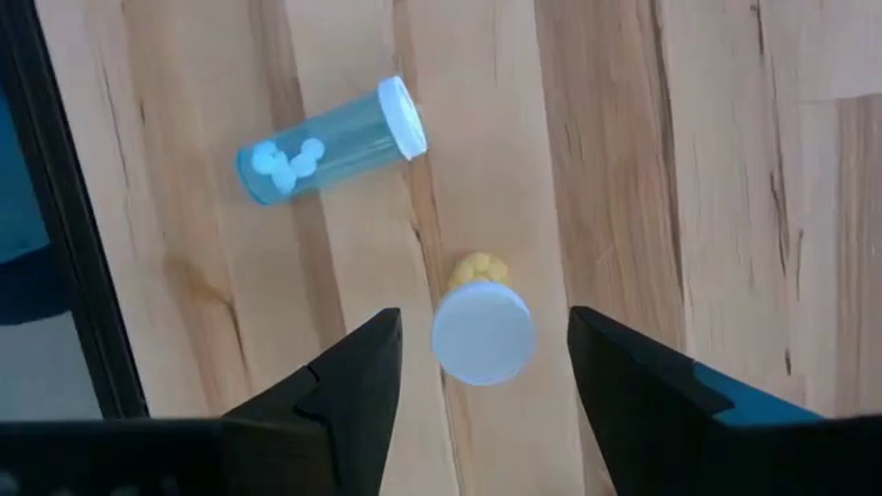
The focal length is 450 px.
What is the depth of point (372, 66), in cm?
16.1
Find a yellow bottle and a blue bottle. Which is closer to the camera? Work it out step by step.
Yellow bottle: at (481, 342), depth ≈ 11.2 cm
Blue bottle: at (331, 141), depth ≈ 15.7 cm
Comparison: 11.2 < 15.7
Closer: yellow bottle
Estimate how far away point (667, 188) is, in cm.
16.1
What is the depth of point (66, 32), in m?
0.167
